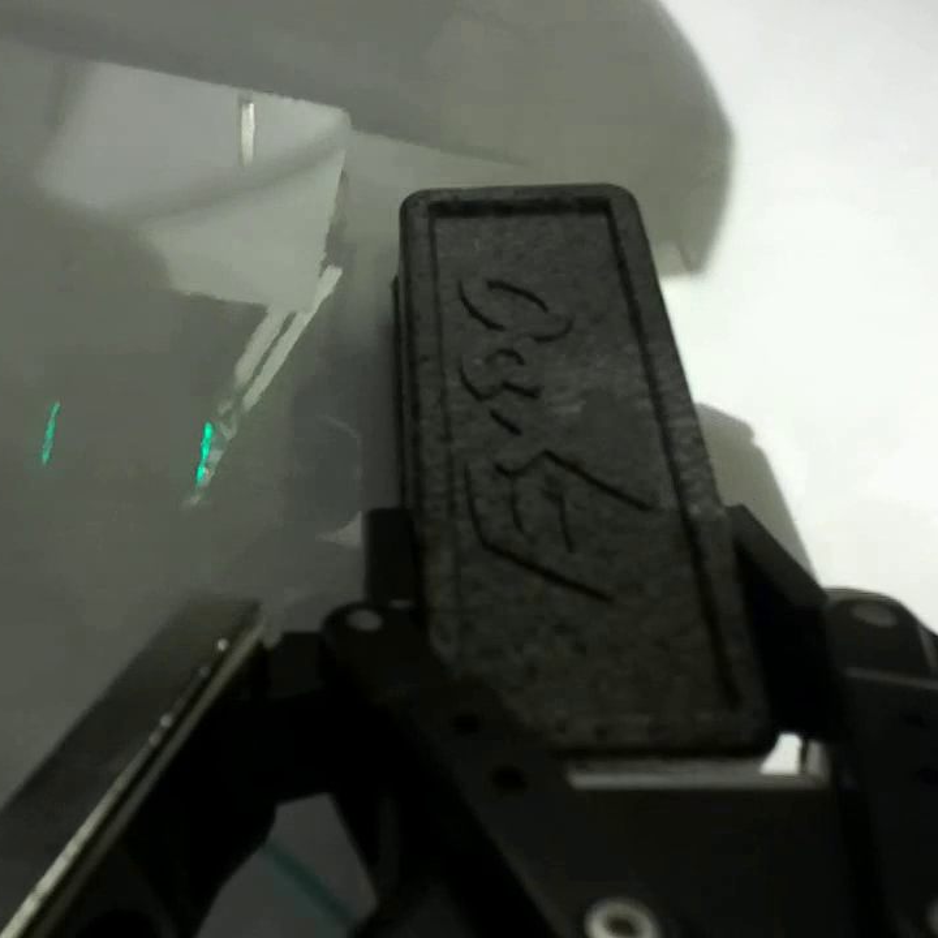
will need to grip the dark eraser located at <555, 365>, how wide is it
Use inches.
Roughly 1.9 in.

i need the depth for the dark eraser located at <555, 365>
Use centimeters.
16.2 cm, roughly.

